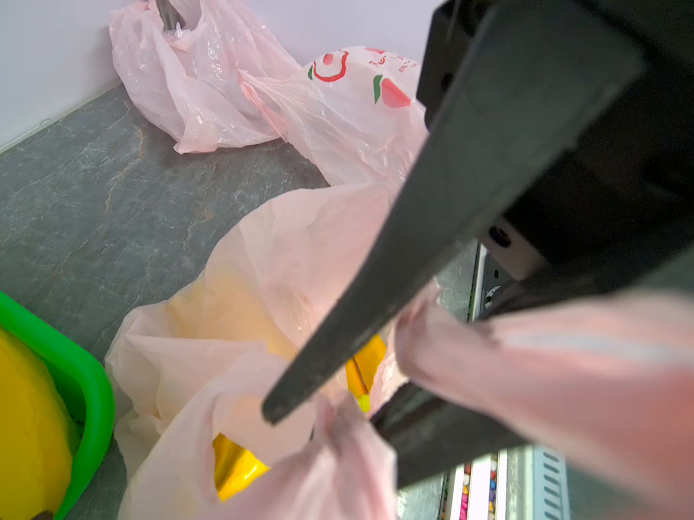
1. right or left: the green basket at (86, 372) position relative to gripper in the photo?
Left.
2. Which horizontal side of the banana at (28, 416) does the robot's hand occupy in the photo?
Right.
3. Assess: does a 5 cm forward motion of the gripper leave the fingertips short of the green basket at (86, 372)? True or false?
True.
